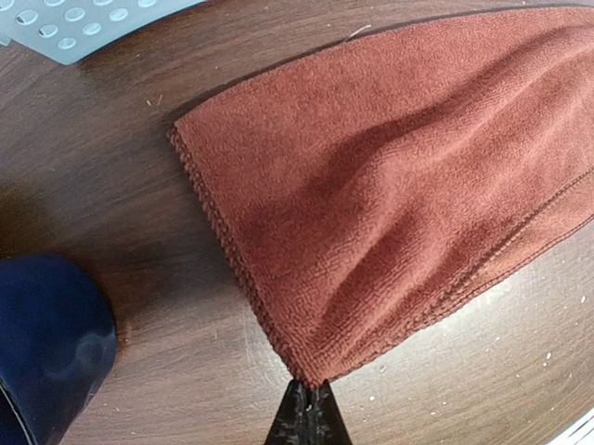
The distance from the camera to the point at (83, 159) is 13.1cm.
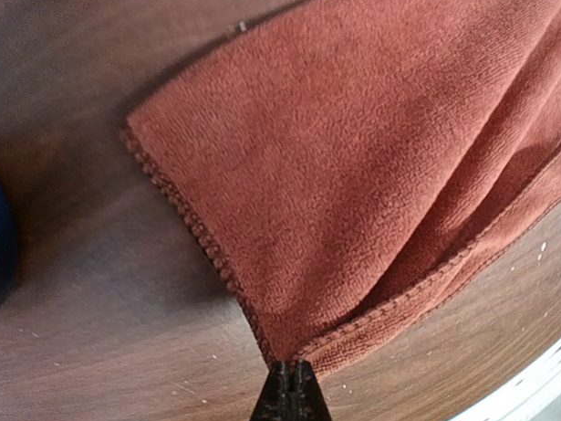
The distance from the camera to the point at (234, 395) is 13.7cm.
